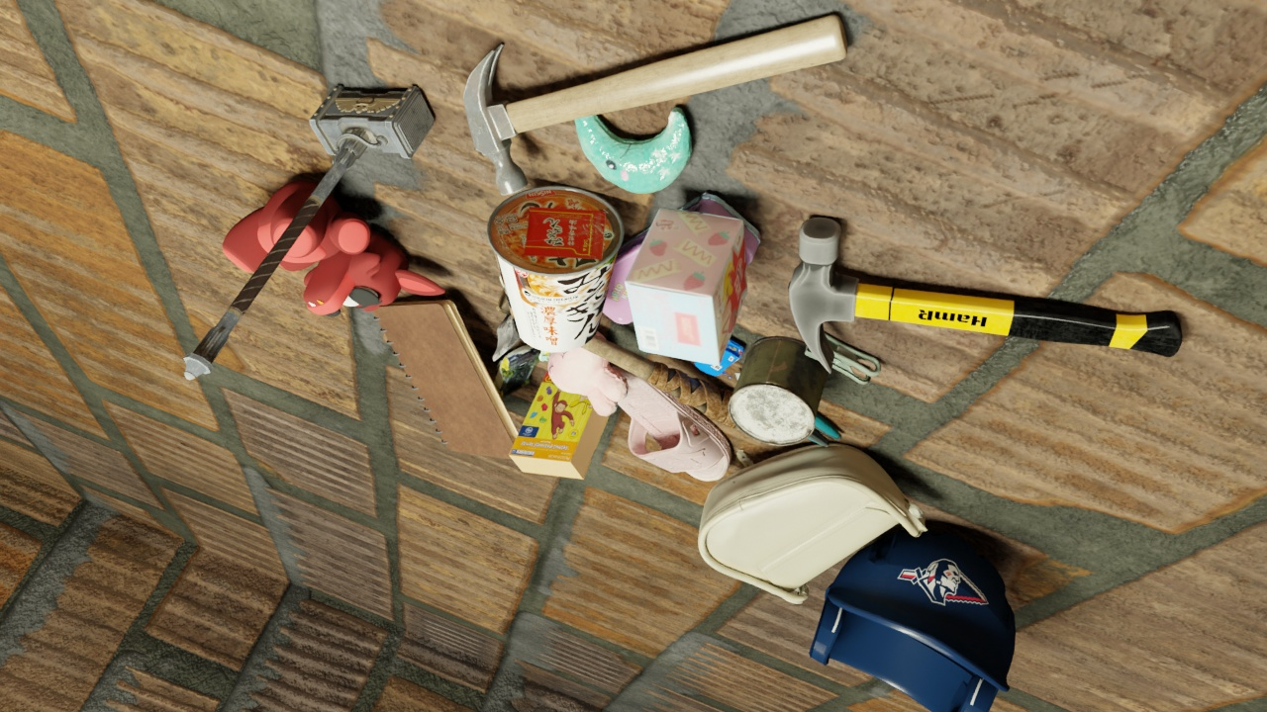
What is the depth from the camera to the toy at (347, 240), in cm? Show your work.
Edge pixels: (285, 184), (434, 296)
Real span across the view ≈ 20.7 cm
Span in the image = √((434 - 285)² + (296 - 184)²) = 186 px
Focal length ≈ 910 px
Distance = focal length · real span / span in the image = 910 · 20.7 / 186 = 101.3 cm
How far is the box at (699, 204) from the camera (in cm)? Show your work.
Edge pixels: (602, 312), (759, 233)
Real span across the view ≈ 17.1 cm
Span in the image = √((759 - 602)² + (312 - 233)²) = 176 px
Distance = focal length · real span / span in the image = 910 · 17.1 / 176 = 88.4 cm
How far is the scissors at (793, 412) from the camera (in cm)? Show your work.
Edge pixels: (729, 399), (839, 439)
Real span across the view ≈ 13.3 cm
Span in the image = √((839 - 729)² + (439 - 399)²) = 117 px
Distance = focal length · real span / span in the image = 910 · 13.3 / 117 = 103.4 cm
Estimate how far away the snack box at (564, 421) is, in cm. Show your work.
Edge pixels: (578, 394), (541, 475)
Real span across the view ≈ 11.0 cm
Span in the image = √((578 - 541)² + (475 - 394)²) = 89 px
Distance = focal length · real span / span in the image = 910 · 11.0 / 89 = 112.5 cm
